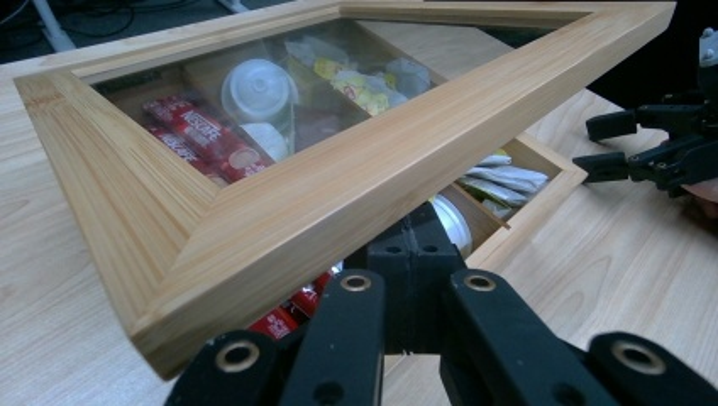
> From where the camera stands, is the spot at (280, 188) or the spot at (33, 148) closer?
spot at (280, 188)
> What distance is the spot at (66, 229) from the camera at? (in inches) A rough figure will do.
9
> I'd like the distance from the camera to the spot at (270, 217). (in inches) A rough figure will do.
3
